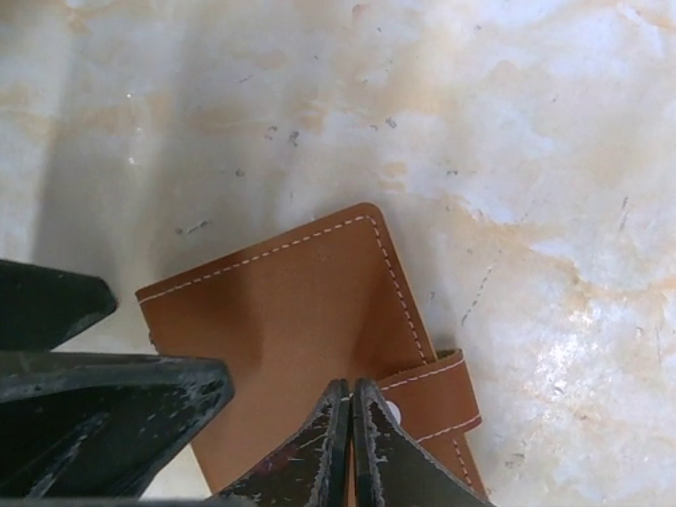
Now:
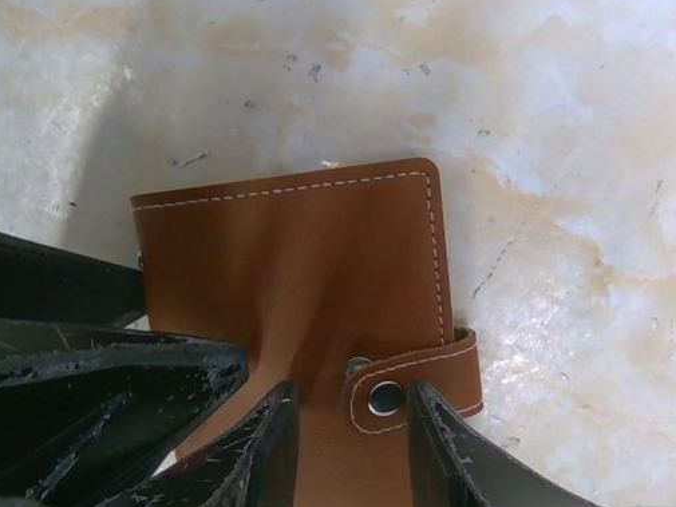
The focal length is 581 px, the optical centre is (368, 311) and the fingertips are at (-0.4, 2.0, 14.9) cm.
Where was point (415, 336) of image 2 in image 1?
[401, 359]
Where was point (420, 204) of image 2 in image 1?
[373, 243]
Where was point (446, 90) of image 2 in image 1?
[412, 139]
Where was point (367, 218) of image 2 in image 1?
[335, 264]
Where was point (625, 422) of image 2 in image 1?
[625, 429]
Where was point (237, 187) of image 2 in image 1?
[224, 262]
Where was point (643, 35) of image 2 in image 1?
[589, 67]
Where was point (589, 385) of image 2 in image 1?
[584, 397]
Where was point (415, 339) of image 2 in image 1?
[402, 361]
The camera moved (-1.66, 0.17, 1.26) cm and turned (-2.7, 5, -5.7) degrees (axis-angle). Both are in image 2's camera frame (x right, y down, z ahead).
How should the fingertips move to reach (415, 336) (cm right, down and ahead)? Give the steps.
Match in image 1: (401, 359)
Lens distortion: small
Without the rotation = (401, 359) rotated by (2.7, -5, 5.7) degrees = (347, 332)
Shift in x = 347 - 415 = -68 px
Pixels from centre = 347 - 368 = -21 px
Depth = (focal length * move right - pixels from centre * move ahead) / shift = (581 * (-1.66) - (-21) * 1.26) / (-68) = (-964.46 - (-26.46)) / (-68) = -938 / (-68) = 13.8 cm
Right of the camera = (x - centre x) * depth / focal length = (415 - 368) * 13.8 / 581 = 1.1 cm
Down from the camera = (y - centre y) * depth / focal length = (336 - 311) * 13.8 / 581 = 0.6 cm
From the fingertips = (right, down, depth) - fingertips = (1.1, 0.6, 13.8) - (-0.4, 2.0, 14.9) = (1.5, -1.4, -1.1) cm
Would closing now pinch that exact spot? maybe
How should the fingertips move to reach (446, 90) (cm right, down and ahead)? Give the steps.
Match in image 1: (412, 139)
Lens distortion: small
Without the rotation = (412, 139) rotated by (2.7, -5, 5.7) degrees = (380, 112)
Shift in x = 380 - 446 = -66 px
Pixels from centre = 380 - 368 = 12 px
Depth = (focal length * move right - pixels from centre * move ahead) / shift = (581 * (-1.66) - 12 * 1.26) / (-66) = (-964.46 - 15.12) / (-66) = -979.58 / (-66) = 14.8 cm
Right of the camera = (x - centre x) * depth / focal length = (446 - 368) * 14.8 / 581 = 2.0 cm
Down from the camera = (y - centre y) * depth / focal length = (90 - 311) * 14.8 / 581 = -5.6 cm
From the fingertips = (right, down, depth) - fingertips = (2.0, -5.6, 14.8) - (-0.4, 2.0, 14.9) = (2.4, -7.6, -0.1) cm
Would closing now pinch that exact spot? no
